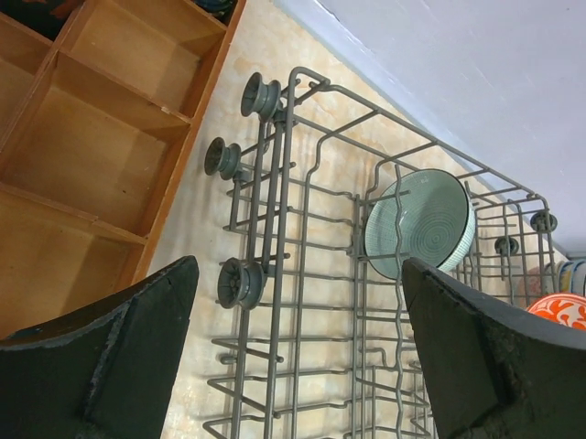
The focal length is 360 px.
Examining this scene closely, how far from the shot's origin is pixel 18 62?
0.711 ft

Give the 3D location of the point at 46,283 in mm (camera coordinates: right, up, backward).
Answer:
(-152, -39, -214)

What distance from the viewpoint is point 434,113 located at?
51.3cm

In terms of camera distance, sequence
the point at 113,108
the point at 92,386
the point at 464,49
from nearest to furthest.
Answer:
the point at 92,386
the point at 113,108
the point at 464,49

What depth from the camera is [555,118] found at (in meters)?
0.479

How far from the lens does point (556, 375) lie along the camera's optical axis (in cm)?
5.9

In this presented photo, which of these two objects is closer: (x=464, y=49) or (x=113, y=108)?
(x=113, y=108)

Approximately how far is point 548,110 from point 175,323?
0.540m

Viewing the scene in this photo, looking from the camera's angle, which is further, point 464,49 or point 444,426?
point 464,49

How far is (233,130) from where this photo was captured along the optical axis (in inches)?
12.30

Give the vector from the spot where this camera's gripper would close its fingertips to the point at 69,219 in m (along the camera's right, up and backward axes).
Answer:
(-0.132, 0.020, -0.055)

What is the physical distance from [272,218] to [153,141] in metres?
0.114

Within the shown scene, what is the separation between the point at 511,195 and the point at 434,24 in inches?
15.16

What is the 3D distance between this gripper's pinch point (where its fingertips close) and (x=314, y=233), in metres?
0.202

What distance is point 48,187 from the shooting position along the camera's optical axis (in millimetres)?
222

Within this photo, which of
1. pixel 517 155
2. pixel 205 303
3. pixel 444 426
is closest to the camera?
pixel 444 426

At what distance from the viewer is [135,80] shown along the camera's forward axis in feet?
0.867

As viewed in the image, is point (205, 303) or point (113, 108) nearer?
point (113, 108)

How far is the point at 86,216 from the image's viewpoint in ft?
0.635

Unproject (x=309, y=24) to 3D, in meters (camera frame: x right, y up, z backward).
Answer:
(0.013, 0.219, -0.396)

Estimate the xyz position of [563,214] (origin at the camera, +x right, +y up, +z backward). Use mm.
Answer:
(518, 11, -688)

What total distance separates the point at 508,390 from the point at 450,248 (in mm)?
252

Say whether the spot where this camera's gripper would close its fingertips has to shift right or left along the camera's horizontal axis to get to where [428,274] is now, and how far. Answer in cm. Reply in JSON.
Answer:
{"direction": "right", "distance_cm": 4.3}

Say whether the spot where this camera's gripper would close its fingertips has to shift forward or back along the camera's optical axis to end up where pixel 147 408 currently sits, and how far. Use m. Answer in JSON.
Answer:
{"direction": "back", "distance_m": 0.046}

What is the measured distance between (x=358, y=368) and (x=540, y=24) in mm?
403

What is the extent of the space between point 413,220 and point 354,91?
0.169 metres

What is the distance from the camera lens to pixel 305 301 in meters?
0.332
